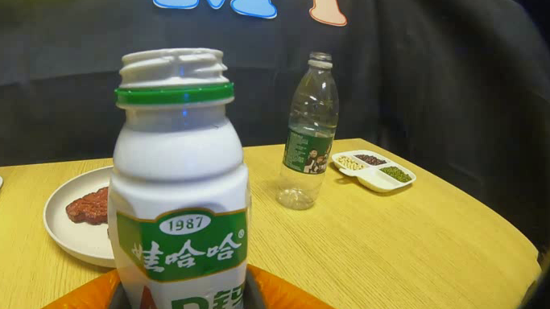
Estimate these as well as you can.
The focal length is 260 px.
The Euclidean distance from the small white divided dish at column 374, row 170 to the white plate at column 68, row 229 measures 49.3 centimetres.
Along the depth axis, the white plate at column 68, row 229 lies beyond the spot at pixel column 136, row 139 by 12.9 centimetres.
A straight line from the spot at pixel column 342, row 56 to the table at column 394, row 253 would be 72.5 centimetres long.
